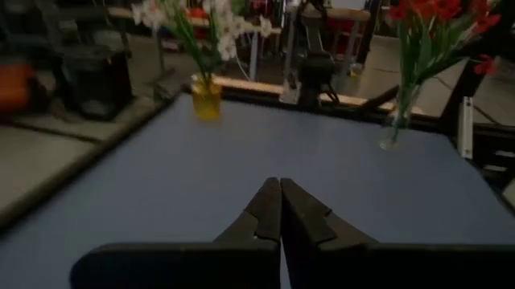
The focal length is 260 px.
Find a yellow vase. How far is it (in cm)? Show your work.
Pixel: (206, 91)
Opposite edges: (206, 83), (206, 120)
Size in pixels = 120 - 83 = 37 px
Actual size ~ 8.6 cm
Depth = focal length * actual size / size in pixels = 260 * 8.6 / 37 = 60.4 cm
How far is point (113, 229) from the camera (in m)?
0.349
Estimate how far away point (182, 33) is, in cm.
52.3
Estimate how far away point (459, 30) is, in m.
0.418
